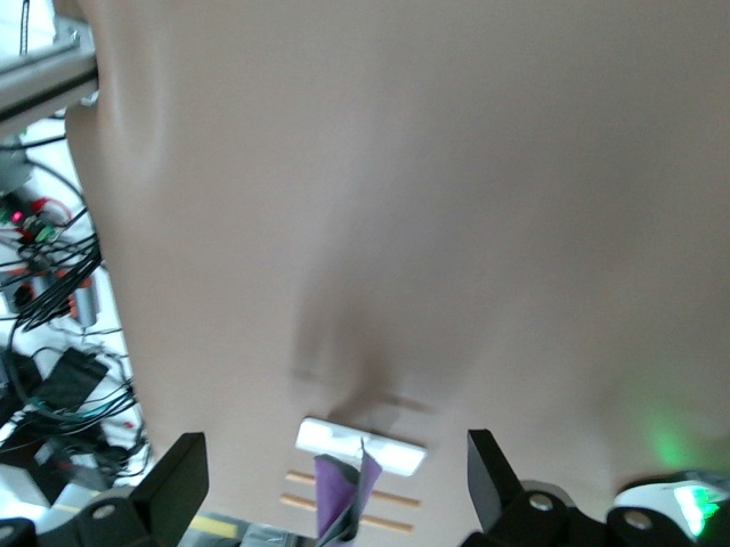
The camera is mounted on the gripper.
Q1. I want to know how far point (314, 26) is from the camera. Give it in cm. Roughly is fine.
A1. Approximately 40 centimeters.

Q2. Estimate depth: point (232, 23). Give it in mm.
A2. Approximately 413 millimeters.

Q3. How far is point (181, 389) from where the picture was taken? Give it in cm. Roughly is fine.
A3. Approximately 80 centimeters.

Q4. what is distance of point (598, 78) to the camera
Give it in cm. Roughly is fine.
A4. Approximately 39 centimeters.

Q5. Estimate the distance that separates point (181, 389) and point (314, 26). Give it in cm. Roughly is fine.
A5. Approximately 66 centimeters.

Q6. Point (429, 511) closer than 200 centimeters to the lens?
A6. Yep.

